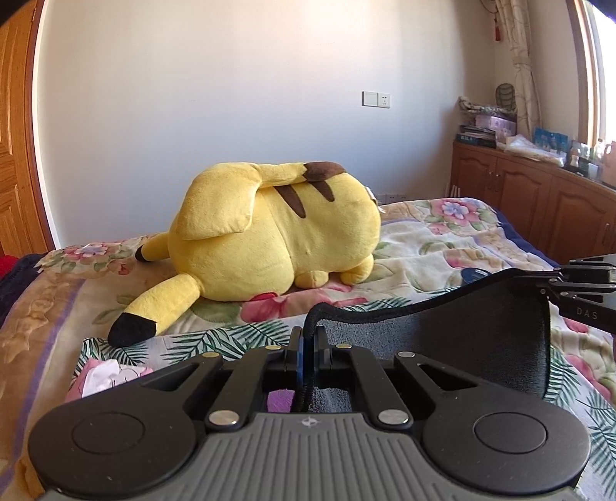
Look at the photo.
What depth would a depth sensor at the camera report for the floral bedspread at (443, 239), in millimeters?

Approximately 689 millimeters

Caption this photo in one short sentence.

A gripper holds up a dark grey cloth over a bed with a plush toy on it.

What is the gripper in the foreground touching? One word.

Cloth

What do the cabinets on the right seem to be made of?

Brown wood

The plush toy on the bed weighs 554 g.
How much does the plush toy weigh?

554 g

